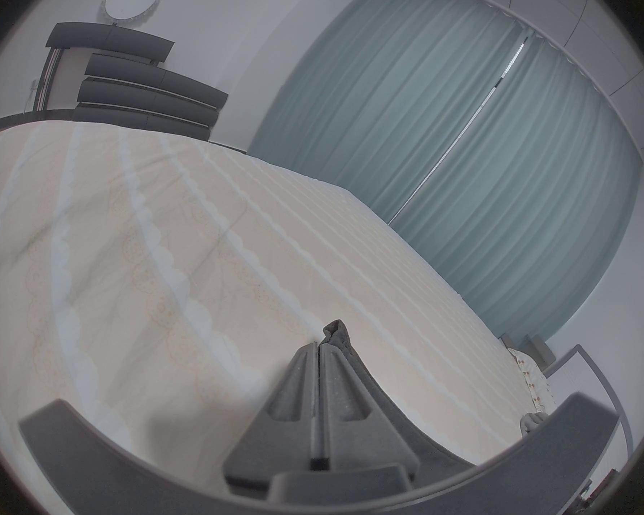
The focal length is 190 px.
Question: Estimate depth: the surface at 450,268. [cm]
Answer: 116.9 centimetres

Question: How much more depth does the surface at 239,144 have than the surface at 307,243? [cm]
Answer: 146.3 centimetres

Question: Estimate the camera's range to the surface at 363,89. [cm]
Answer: 115.2 centimetres

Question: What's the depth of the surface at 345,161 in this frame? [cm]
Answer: 135.4 centimetres

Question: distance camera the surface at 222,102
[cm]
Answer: 119.8 centimetres

